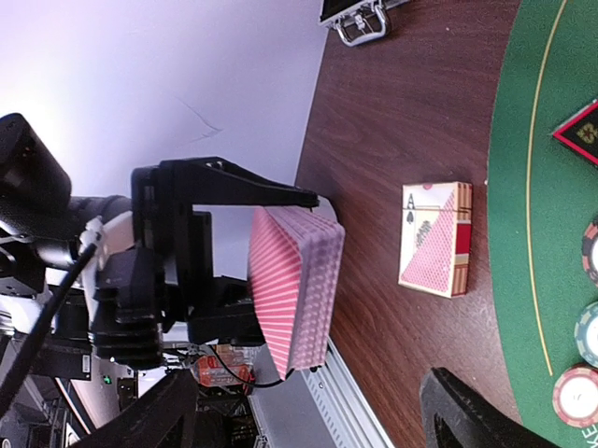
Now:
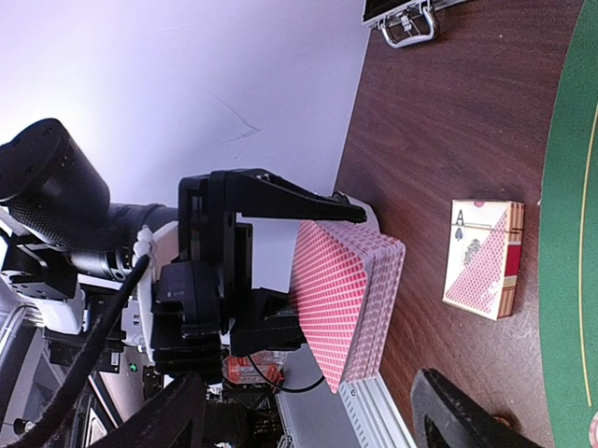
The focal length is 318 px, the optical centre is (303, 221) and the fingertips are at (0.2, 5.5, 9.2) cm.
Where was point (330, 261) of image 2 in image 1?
[275, 247]
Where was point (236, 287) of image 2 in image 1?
[194, 276]
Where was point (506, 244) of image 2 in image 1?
[455, 222]
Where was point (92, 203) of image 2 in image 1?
[52, 195]
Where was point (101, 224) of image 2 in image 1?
[62, 215]
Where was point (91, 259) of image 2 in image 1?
[55, 250]
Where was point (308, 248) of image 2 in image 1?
[259, 235]
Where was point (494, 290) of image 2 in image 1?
[447, 268]
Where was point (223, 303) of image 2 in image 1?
[180, 291]
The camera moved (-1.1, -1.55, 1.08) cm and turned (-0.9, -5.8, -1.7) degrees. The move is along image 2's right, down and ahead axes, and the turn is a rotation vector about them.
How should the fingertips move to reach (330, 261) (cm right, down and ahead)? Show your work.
Match in image 1: (275, 247)
Lens distortion: small
Corrected for the turn = (275, 247) rotated by (0.9, 5.8, 1.7) degrees = (307, 242)
Disparity in x = 307 - 330 = -23 px
Pixels from centre = 307 - 303 = 4 px
Depth = (focal length × move right - pixels from centre × move ahead) / disparity = (318 × (-1.1) - 4 × 1.08) / (-23) = (-349.8 - 4.32) / (-23) = -354.12 / (-23) = 15.4 cm
Right of the camera = (x - centre x) × depth / focal length = (330 - 303) × 15.4 / 318 = 1.3 cm
Down from the camera = (y - centre y) × depth / focal length = (261 - 221) × 15.4 / 318 = 1.9 cm
From the fingertips = (right, down, depth) - fingertips = (1.3, 1.9, 15.4) - (0.2, 5.5, 9.2) = (1.1, -3.6, 6.2) cm
Between the fingers? no
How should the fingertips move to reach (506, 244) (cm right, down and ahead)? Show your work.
Match in image 1: (455, 222)
Lens distortion: too large to triangulate
Depth ≈ 20.0 cm
Right of the camera ≈ 14.9 cm
Down from the camera ≈ 1.7 cm
From the fingertips = (right, down, depth) - fingertips = (14.9, 1.7, 20.0) - (0.2, 5.5, 9.2) = (14.7, -3.8, 10.8) cm
Between the fingers? no
